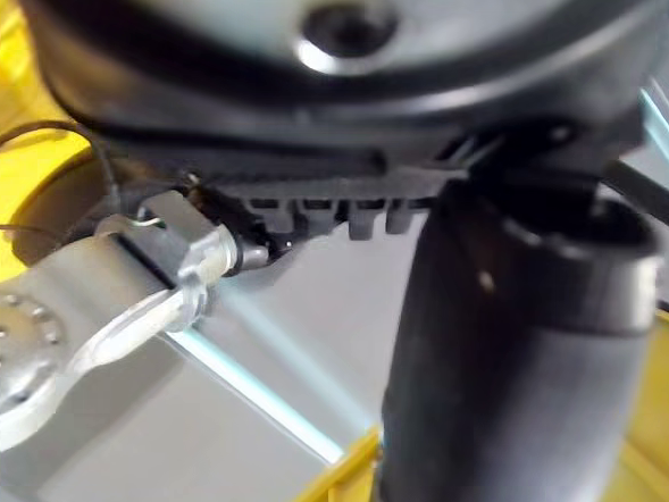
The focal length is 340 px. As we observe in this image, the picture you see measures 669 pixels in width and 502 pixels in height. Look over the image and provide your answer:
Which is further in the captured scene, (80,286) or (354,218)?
(80,286)

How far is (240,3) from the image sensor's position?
0.133 feet

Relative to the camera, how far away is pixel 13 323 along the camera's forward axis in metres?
0.177

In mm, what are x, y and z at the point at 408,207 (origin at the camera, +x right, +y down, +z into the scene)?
(18, -10, 83)

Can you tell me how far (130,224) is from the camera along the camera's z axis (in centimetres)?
22.9

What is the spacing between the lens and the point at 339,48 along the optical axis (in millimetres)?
44

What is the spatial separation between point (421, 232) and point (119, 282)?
0.206m

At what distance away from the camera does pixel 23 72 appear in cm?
20.1

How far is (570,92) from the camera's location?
4.7 centimetres

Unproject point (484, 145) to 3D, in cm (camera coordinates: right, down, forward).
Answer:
(2.3, -1.6, 5.3)

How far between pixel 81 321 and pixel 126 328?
0.023 meters

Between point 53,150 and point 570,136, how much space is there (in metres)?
0.343

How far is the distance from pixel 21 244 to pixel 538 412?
0.387 m

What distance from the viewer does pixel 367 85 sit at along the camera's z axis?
0.148ft

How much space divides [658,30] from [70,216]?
36.1 cm

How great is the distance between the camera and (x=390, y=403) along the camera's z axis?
6.6 centimetres

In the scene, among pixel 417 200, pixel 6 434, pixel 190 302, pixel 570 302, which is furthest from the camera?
pixel 190 302

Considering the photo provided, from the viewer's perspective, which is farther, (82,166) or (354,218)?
(82,166)

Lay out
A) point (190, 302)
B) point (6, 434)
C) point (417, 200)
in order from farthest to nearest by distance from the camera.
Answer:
1. point (190, 302)
2. point (6, 434)
3. point (417, 200)

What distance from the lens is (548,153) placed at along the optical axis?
0.052 metres

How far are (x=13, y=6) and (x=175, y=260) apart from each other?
0.482 feet

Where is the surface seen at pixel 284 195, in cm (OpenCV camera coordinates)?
(-1.1, -1.2, 7.5)

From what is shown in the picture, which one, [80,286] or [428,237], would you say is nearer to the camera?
[428,237]
